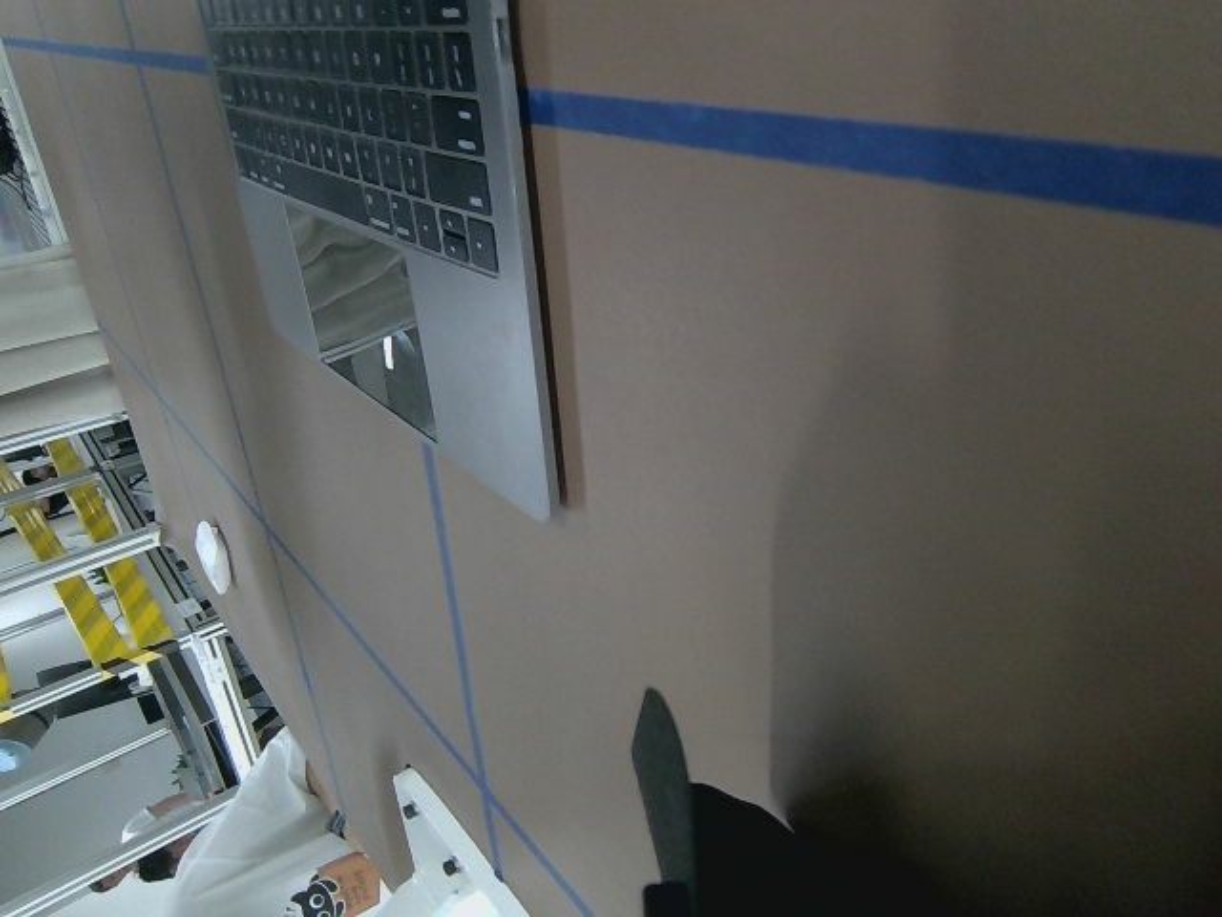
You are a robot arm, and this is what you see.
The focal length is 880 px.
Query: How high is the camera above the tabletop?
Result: 0.153 m
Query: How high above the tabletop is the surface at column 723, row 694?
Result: 0.000 m
